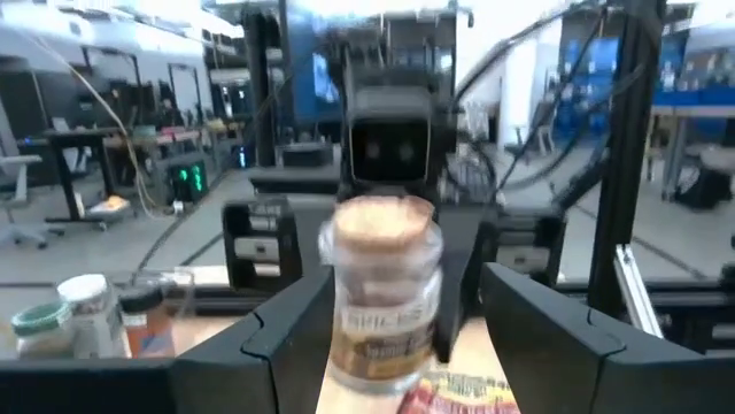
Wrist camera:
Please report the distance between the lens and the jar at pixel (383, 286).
0.4 ft

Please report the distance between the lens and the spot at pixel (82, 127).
11.9 ft

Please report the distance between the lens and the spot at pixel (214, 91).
16.5 ft

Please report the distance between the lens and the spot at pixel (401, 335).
0.4 ft

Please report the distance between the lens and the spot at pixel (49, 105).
11.3 ft

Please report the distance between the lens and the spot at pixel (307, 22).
2.8 ft

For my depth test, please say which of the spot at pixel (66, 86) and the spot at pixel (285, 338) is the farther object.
The spot at pixel (66, 86)

